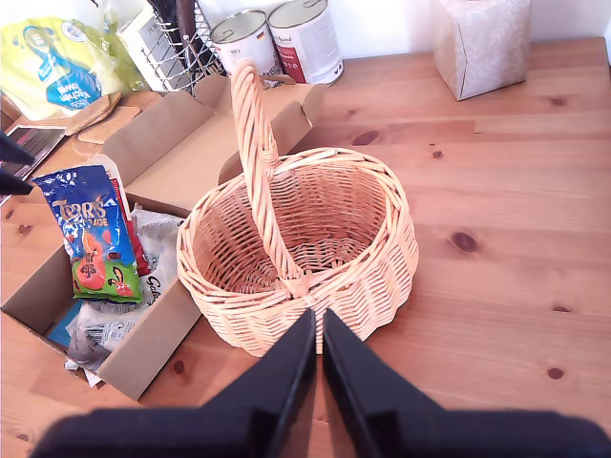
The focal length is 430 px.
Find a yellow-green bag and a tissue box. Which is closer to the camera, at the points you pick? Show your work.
Yellow-green bag: pixel (57, 67), depth: about 82.6 cm
Tissue box: pixel (477, 43), depth: about 55.5 cm
Compare the depths: 55.5 < 82.6
Closer: tissue box
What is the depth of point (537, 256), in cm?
42.7
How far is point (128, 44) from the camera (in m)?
0.771
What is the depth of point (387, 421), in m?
0.061
